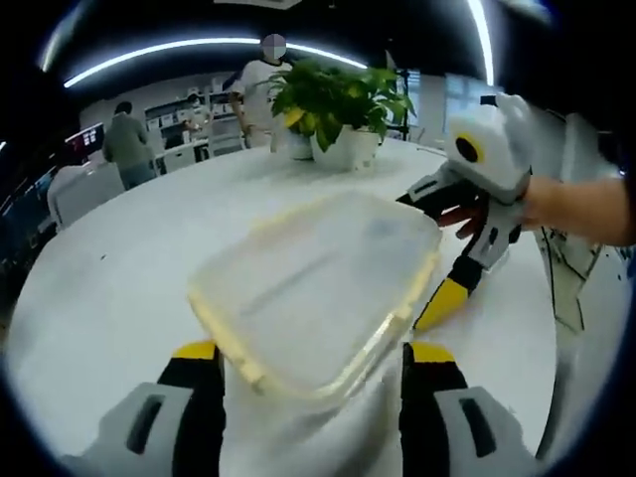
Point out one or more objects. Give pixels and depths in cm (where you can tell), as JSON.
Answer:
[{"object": "potted green plant", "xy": [343, 103], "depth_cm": 40.4}, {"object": "clear plastic food container", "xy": [318, 289]}, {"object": "round white table", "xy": [110, 289]}]

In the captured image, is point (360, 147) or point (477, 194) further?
point (360, 147)

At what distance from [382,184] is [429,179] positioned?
10.66 inches

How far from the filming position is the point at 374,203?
19.9 cm

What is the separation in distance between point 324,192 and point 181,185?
0.44 metres

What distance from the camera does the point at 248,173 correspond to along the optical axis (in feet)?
1.79

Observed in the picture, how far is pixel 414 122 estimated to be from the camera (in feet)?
12.05

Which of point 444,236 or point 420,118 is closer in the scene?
point 444,236

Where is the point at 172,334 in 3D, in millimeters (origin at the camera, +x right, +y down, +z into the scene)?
(-130, 80, 146)

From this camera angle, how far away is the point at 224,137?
7.684 feet

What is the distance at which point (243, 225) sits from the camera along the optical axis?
30.2 cm

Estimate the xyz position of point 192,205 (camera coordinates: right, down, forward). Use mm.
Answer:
(-259, -86, 382)

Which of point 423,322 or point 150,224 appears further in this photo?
point 150,224

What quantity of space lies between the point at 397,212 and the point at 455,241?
0.489 ft

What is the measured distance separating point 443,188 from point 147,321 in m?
0.33

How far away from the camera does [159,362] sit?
0.12 m

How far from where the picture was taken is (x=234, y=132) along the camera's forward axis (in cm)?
241.3

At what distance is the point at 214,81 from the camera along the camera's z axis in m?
3.81
